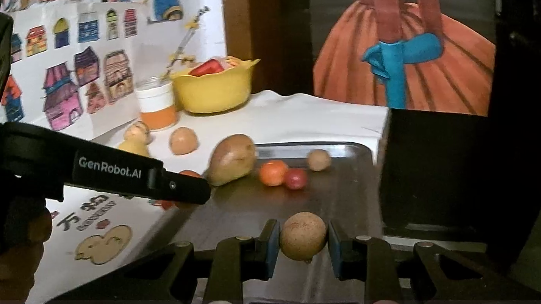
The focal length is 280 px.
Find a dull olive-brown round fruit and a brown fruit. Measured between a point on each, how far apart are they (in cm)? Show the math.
Dull olive-brown round fruit: pixel (318, 159), depth ≈ 33.6 cm
Brown fruit: pixel (234, 156), depth ≈ 32.0 cm
Offset across the image ≈ 9.7 cm
Depth offset = 33.6 - 32.0 = 1.6 cm
Straight-line distance = √(offset across the image² + depth offset²) = √(9.7² + 1.6²) = 9.8 cm
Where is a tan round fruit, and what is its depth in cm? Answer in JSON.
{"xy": [183, 139], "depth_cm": 41.4}
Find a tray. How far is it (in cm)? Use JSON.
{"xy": [343, 194], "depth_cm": 29.2}
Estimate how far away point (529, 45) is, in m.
0.621
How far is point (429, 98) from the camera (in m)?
0.831
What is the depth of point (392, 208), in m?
1.051
